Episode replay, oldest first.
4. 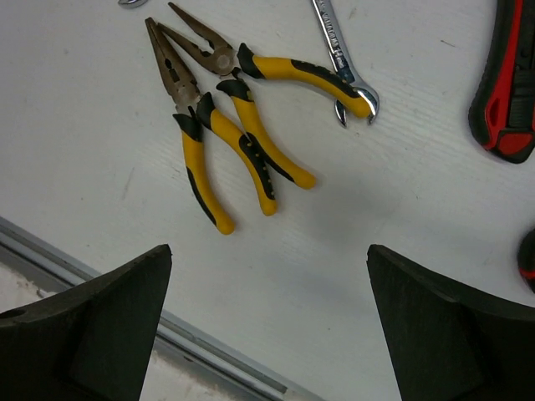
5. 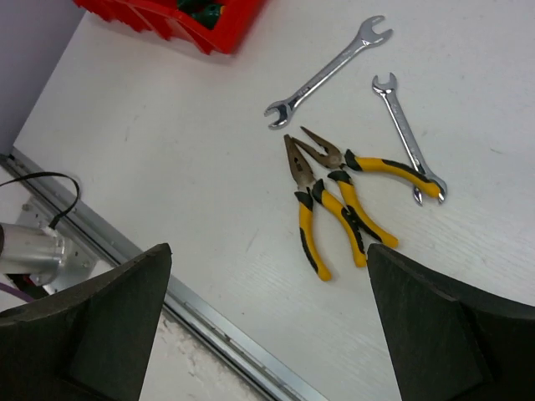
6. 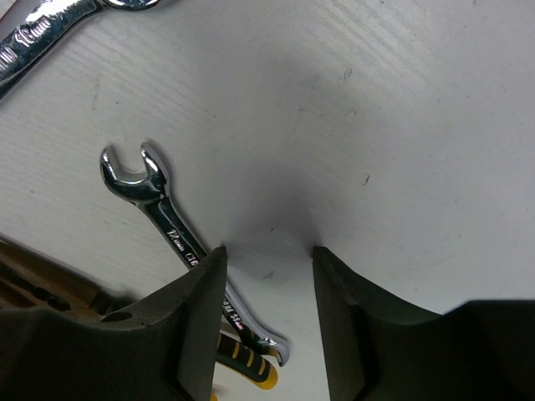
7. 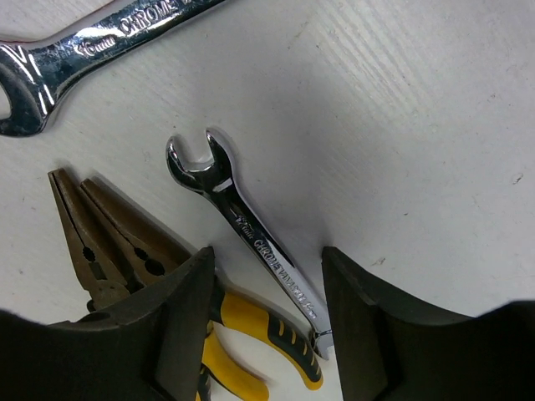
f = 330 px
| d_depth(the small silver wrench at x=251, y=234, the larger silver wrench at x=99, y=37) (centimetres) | 3.9 |
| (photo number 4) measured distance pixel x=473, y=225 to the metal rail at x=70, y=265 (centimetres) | 33.0 |
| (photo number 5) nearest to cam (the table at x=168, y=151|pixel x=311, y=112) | pixel x=311, y=112 |
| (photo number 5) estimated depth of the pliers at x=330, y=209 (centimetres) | 32.5 |
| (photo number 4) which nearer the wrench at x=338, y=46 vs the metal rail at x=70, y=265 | wrench |
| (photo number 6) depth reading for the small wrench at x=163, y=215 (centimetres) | 13.5 |
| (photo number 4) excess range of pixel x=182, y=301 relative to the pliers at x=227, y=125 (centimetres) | 4.7 |
